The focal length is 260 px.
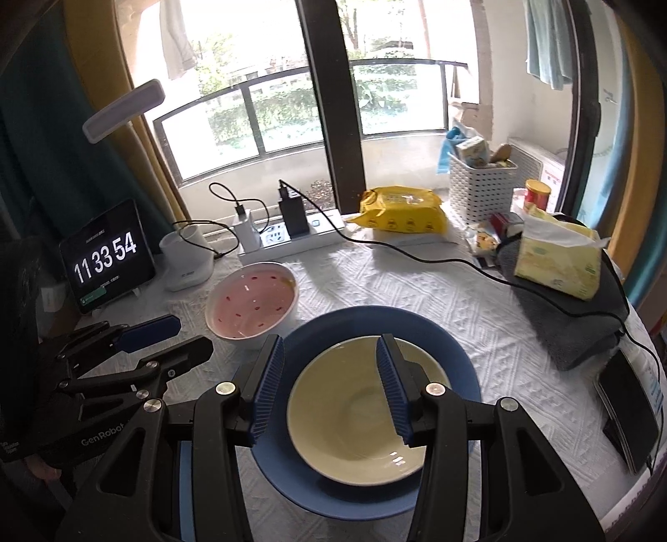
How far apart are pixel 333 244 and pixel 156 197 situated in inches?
14.02

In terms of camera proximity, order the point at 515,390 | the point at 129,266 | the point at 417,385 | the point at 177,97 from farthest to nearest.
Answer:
the point at 177,97
the point at 129,266
the point at 515,390
the point at 417,385

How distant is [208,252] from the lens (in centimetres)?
44.5

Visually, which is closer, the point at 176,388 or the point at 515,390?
the point at 515,390

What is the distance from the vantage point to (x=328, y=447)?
0.566ft

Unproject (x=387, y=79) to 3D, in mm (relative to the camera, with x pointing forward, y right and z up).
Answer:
(1479, 429, 1435)

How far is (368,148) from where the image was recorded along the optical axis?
67.48 inches

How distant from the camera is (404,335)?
20.4 centimetres

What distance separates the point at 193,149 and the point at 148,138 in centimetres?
168.8

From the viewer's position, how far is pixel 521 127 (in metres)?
1.503

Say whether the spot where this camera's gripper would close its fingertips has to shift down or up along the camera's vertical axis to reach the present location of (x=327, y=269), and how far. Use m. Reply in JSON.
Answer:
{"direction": "up", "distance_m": 0.042}

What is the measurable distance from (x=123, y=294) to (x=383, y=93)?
199.1 cm

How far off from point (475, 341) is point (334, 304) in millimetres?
183

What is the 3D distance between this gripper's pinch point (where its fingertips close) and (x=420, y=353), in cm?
8.8

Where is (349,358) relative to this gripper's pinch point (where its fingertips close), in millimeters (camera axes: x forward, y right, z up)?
(78, 16, -36)

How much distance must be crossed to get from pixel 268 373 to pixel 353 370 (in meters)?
0.137

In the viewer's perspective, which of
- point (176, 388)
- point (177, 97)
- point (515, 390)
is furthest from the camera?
point (177, 97)

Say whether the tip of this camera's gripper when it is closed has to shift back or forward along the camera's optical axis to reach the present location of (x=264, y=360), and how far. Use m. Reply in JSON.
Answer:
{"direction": "back", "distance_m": 0.033}

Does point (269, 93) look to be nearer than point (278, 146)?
Yes

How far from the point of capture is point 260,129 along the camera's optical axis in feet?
5.388

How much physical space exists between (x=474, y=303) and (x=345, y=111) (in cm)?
41.1

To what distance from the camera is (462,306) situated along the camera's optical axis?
28.7 cm

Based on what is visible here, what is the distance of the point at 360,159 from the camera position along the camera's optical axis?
19.48 inches

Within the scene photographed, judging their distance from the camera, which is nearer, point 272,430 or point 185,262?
point 272,430

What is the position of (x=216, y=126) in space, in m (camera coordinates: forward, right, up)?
(1.562, -0.842, 1.090)

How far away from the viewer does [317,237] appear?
41.7 centimetres

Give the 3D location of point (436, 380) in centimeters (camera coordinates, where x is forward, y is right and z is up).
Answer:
(16.3, 7.7, -7.8)
